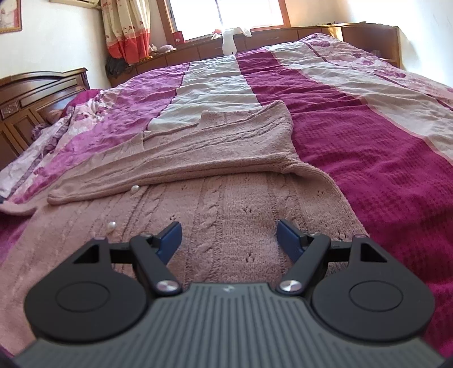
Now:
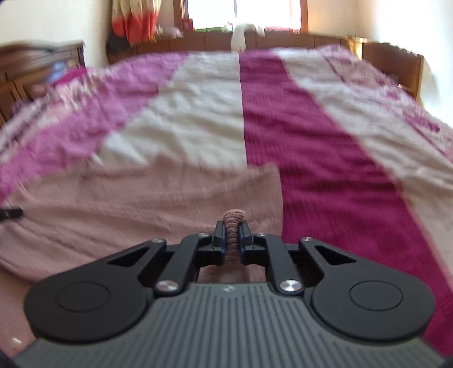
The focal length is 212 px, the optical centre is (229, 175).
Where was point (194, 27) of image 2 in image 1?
[185, 39]
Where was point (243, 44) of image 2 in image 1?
[234, 47]
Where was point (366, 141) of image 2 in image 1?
[341, 87]
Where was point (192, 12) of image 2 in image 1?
[180, 26]
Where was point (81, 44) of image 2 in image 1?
[83, 69]
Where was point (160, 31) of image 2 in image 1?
[155, 48]
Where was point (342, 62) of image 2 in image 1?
[322, 45]
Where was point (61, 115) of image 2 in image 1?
[88, 124]
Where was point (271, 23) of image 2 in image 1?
[255, 24]
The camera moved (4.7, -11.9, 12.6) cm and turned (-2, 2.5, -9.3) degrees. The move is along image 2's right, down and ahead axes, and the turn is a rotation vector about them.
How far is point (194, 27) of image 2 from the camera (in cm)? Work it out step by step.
In image 1: (185, 39)
Lens distortion: too large to triangulate
Depth ≈ 210.6 cm
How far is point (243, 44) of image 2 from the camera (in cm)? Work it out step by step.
In image 1: (234, 47)
Lens distortion: too large to triangulate
Depth ≈ 171.2 cm
